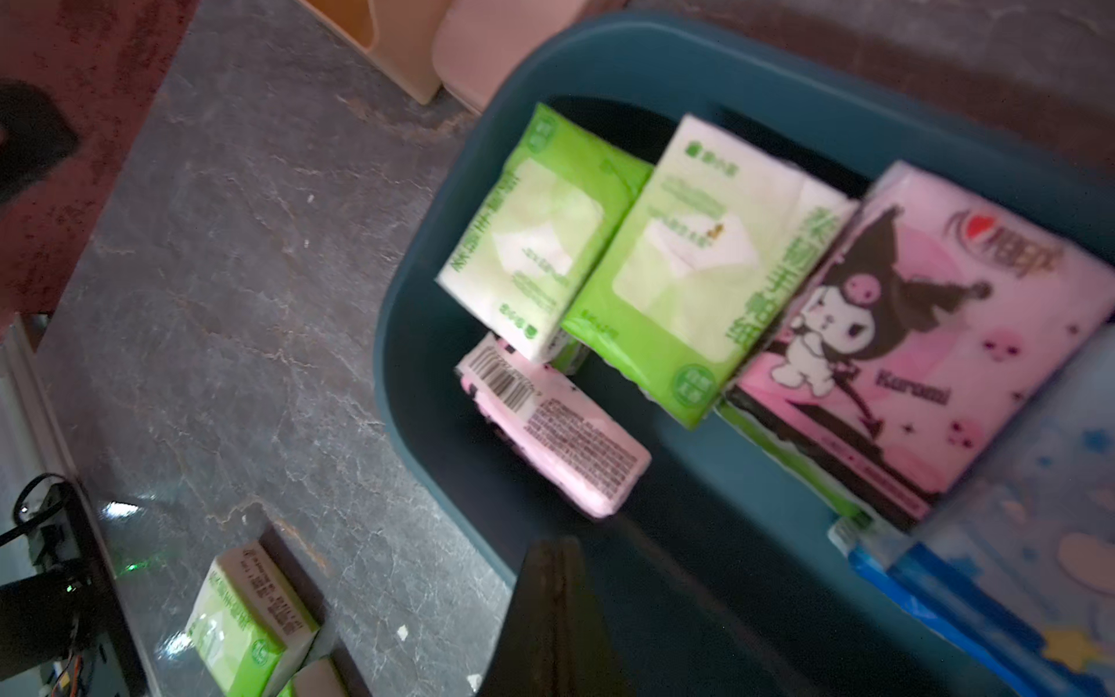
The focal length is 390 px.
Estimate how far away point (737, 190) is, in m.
0.112
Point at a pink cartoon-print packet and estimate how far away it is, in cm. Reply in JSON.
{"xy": [555, 427], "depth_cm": 13.4}
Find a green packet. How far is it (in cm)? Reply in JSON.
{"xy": [729, 226], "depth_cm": 11.2}
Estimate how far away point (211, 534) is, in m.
0.282
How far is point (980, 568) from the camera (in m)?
0.089
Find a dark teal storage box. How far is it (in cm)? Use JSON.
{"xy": [737, 603], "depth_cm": 15.4}
